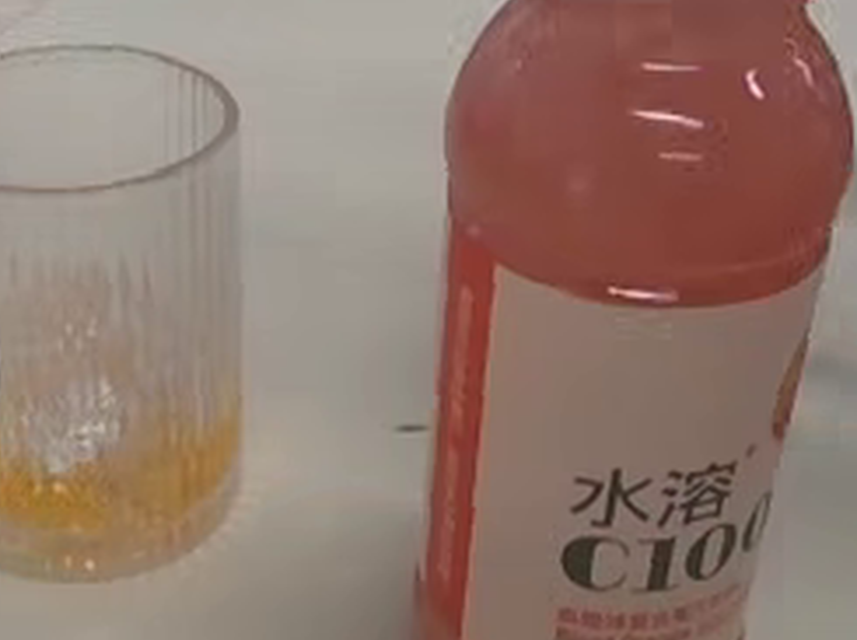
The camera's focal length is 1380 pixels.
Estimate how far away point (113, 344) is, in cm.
26.4
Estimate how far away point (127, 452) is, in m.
0.277
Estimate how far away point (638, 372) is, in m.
0.205
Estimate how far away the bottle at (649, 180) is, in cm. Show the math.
Physical size: about 5.8 cm
Opposite edges: (448, 167), (839, 193)
Size in the image = sqrt((839 - 448)^2 + (193 - 167)^2) = 392 px
Distance = focal length * physical size / size in the image = 1380 * 5.8 / 392 = 20.4 cm
